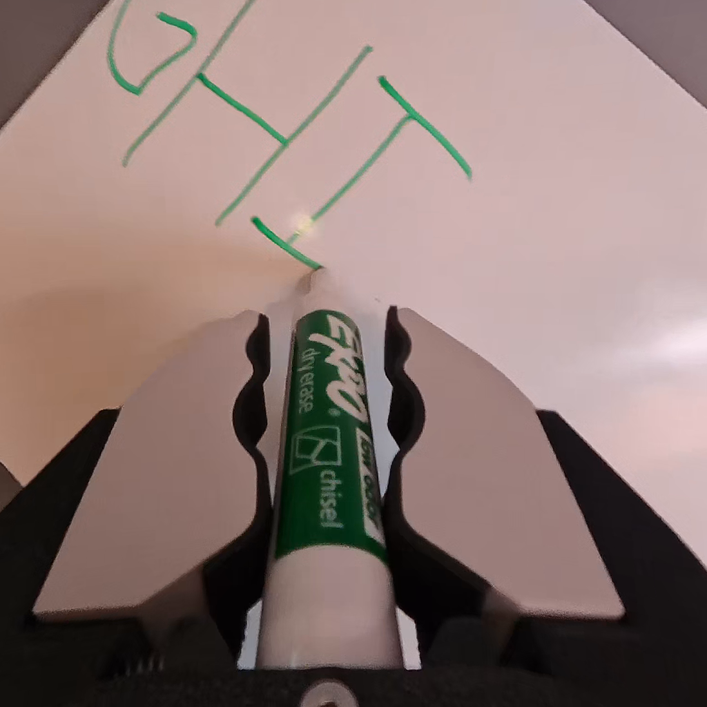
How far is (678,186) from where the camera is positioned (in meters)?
0.152

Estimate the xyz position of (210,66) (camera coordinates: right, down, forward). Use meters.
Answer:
(-0.047, -0.092, 0.164)

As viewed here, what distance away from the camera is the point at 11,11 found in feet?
0.558

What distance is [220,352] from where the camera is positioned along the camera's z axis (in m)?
0.108

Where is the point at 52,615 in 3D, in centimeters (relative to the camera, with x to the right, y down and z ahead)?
(-3.6, 3.1, 6.0)

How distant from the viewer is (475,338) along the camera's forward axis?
0.519ft

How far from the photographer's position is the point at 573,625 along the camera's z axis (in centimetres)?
6.3

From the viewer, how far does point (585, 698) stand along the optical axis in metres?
0.052

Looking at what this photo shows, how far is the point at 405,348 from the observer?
11.3cm

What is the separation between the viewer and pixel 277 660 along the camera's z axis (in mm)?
62

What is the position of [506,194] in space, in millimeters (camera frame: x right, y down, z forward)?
(45, -47, 157)

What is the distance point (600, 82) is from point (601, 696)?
0.157m

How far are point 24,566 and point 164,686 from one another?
1.12 inches

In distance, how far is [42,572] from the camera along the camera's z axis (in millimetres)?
65
